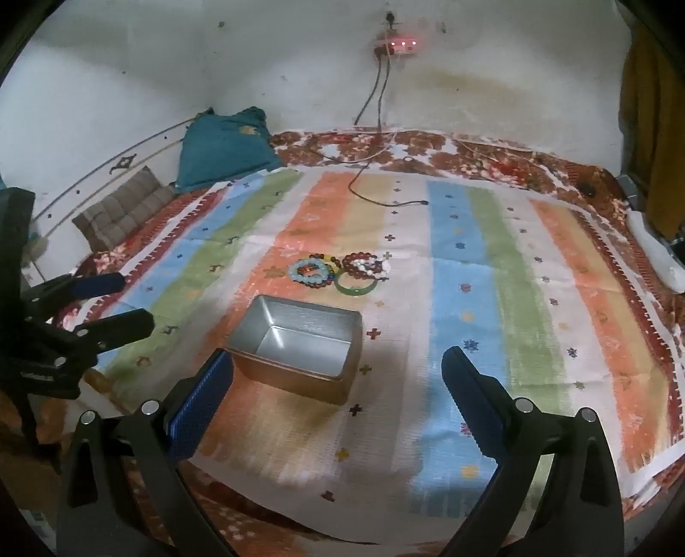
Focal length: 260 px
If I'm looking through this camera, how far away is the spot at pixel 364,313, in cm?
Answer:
38.6cm
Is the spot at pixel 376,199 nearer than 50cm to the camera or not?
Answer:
no
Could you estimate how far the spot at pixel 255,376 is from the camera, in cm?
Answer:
29.7cm
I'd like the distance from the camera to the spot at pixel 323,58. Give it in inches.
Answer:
32.2in
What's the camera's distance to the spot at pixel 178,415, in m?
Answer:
0.063m
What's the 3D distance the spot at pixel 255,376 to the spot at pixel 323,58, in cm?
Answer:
117.9cm
